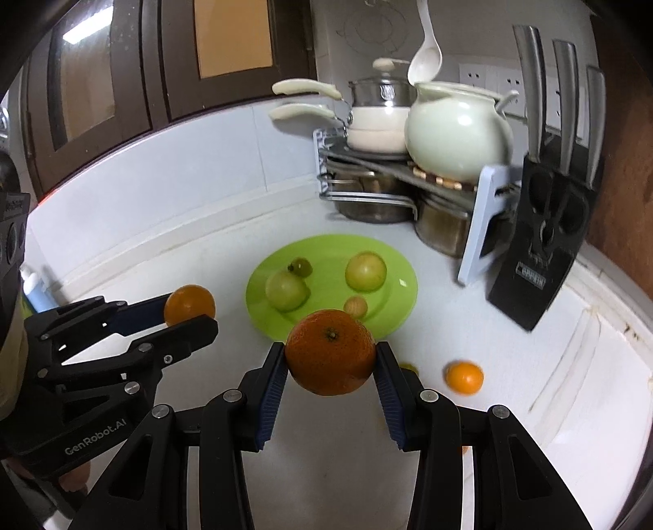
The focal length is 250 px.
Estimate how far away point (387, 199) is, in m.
0.40
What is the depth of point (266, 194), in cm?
52.1
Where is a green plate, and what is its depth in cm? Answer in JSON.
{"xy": [391, 304], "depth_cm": 29.0}
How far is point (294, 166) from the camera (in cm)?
52.7
